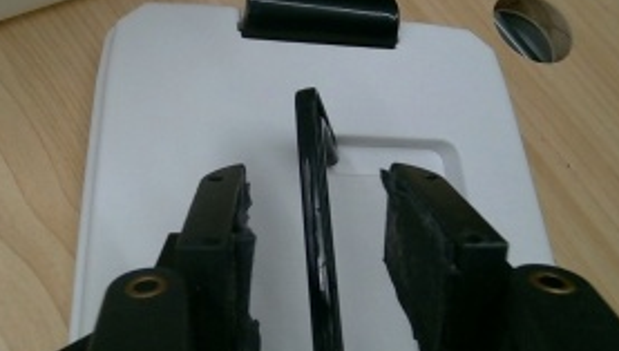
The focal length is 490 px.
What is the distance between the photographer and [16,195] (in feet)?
0.590

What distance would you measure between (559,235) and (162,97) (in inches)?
7.49

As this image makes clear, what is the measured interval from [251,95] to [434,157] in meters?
0.081

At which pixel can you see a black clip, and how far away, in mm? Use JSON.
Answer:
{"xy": [318, 5], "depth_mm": 203}

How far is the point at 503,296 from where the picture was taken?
74mm

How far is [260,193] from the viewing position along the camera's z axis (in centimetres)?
17.7

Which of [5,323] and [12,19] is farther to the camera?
[12,19]

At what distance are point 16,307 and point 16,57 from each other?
0.349ft

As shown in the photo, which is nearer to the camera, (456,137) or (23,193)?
(23,193)

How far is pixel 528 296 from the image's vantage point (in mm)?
69

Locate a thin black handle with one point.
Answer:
(316, 179)

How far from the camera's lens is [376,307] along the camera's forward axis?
0.573ft

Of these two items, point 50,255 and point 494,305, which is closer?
point 494,305

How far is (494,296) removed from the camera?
0.076 m

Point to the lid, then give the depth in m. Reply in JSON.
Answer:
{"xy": [173, 92], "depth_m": 0.183}

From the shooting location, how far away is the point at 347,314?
171mm

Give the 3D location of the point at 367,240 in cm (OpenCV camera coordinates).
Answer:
(2.1, 2.4, 18.5)

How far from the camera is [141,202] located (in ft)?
0.541

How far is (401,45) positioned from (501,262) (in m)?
0.161

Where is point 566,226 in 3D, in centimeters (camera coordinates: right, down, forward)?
(12.1, 2.4, 23.8)
